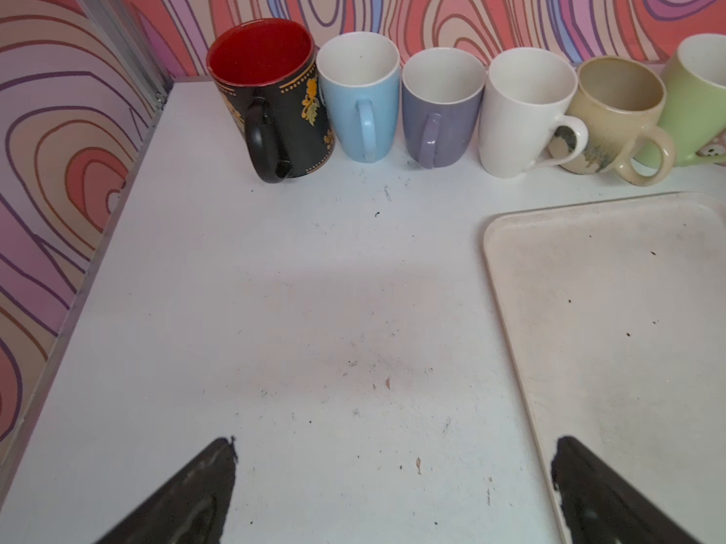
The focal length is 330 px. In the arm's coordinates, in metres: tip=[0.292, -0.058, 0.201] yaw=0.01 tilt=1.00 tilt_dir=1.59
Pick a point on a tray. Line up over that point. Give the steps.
Tray: pixel (676, 361)
Where the gripper would land: (392, 472)
Offset right in the picture ≈ 0.250 m
Offset up in the picture ≈ 0.077 m
Picture right, in the arm's axes = (cos(yaw), sin(yaw)) = (cos(0.01), sin(0.01)) = (1.000, 0.010)
Picture up, in the arm's axes = (-sin(yaw), cos(yaw)) = (-0.010, 1.000)
Move = offset right × picture right + offset up × picture up = 0.250 × (1.000, 0.010) + 0.077 × (-0.010, 1.000) = (0.249, 0.080) m
Target = tip + move = (0.292, -0.058) + (0.249, 0.080) = (0.541, 0.022) m
Length of the move = √(0.249² + 0.080²) = 0.262 m
Already lined up (within 0.02 m)? 0.262 ≥ 0.02, so no
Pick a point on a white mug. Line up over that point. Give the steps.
White mug: pixel (533, 78)
Where the gripper would land: (392, 472)
Offset right in the picture ≈ 0.144 m
Offset up in the picture ≈ 0.323 m
Picture right, in the arm's axes = (cos(yaw), sin(yaw)) = (cos(0.01), sin(0.01)) = (1.000, 0.010)
Picture up, in the arm's axes = (-sin(yaw), cos(yaw)) = (-0.010, 1.000)
Move = offset right × picture right + offset up × picture up = 0.144 × (1.000, 0.010) + 0.323 × (-0.010, 1.000) = (0.141, 0.324) m
Target = tip + move = (0.292, -0.058) + (0.141, 0.324) = (0.433, 0.266) m
Length of the move = √(0.141² + 0.324²) = 0.353 m
Already lined up (within 0.02 m)? 0.353 ≥ 0.02, so no
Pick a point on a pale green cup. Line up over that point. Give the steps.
Pale green cup: pixel (715, 95)
Where the gripper would land: (392, 472)
Offset right in the picture ≈ 0.298 m
Offset up in the picture ≈ 0.277 m
Picture right, in the arm's axes = (cos(yaw), sin(yaw)) = (cos(0.01), sin(0.01)) = (1.000, 0.010)
Picture up, in the arm's axes = (-sin(yaw), cos(yaw)) = (-0.010, 1.000)
Move = offset right × picture right + offset up × picture up = 0.298 × (1.000, 0.010) + 0.277 × (-0.010, 1.000) = (0.295, 0.280) m
Target = tip + move = (0.292, -0.058) + (0.295, 0.280) = (0.587, 0.222) m
Length of the move = √(0.295² + 0.280²) = 0.407 m
Already lined up (within 0.02 m)? 0.407 ≥ 0.02, so no
